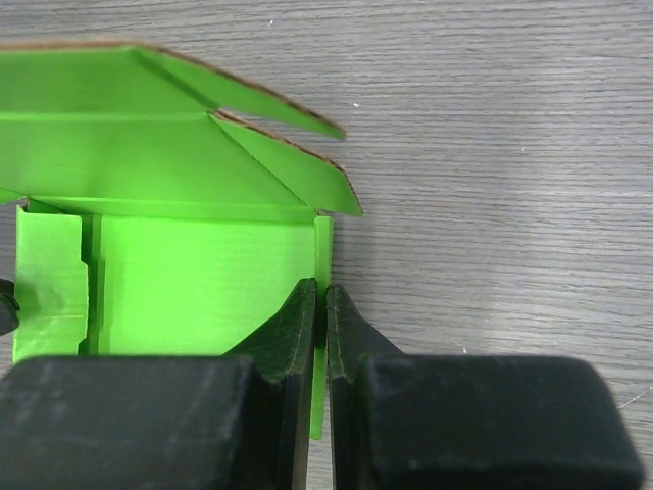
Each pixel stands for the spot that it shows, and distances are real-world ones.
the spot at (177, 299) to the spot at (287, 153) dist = 101 millimeters
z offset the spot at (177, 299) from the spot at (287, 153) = 70 millimeters
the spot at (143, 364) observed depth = 34 millimeters
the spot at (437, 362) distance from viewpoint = 35 millimeters
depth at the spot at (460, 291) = 161 millimeters
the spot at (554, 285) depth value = 155 millimeters
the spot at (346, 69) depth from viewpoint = 168 millimeters
